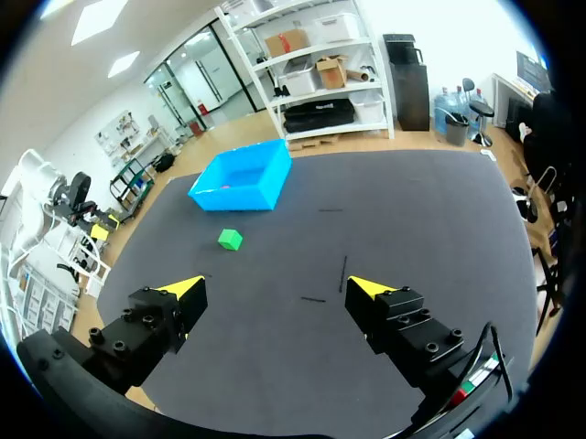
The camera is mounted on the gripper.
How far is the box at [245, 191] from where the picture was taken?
Approximately 371 millimetres.

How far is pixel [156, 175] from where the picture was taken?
Approximately 3579 millimetres.

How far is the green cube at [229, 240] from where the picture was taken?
Approximately 353 millimetres.

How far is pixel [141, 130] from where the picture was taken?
Approximately 3167 millimetres.

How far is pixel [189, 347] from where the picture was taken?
Approximately 253 millimetres.

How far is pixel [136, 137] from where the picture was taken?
Approximately 3124 millimetres.

